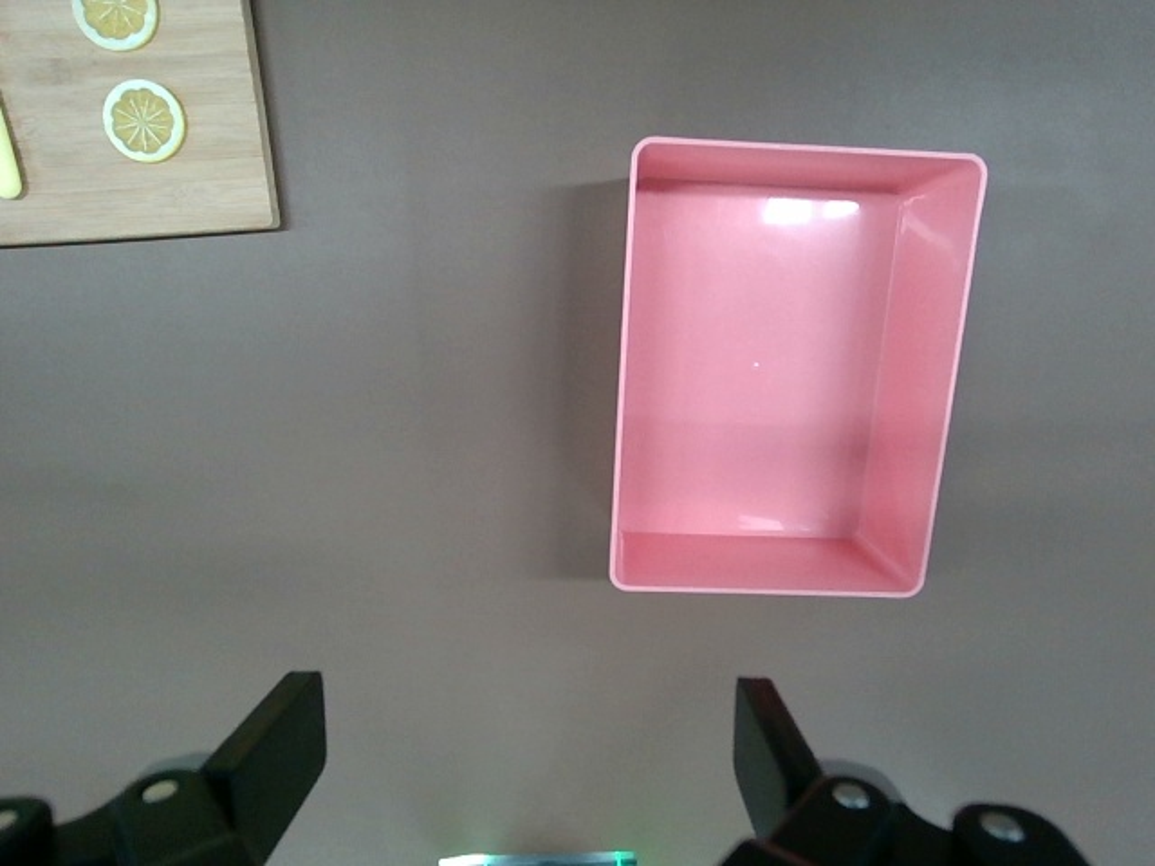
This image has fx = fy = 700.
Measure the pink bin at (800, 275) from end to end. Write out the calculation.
True size ≈ 32.6 cm
Opposite edges: (785, 592), (809, 147)
Size in pixels = sqrt((809 - 785)^2 + (592 - 147)^2) = 446 px
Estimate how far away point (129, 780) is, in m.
0.662
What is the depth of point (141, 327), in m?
0.574
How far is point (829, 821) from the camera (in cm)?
9.8
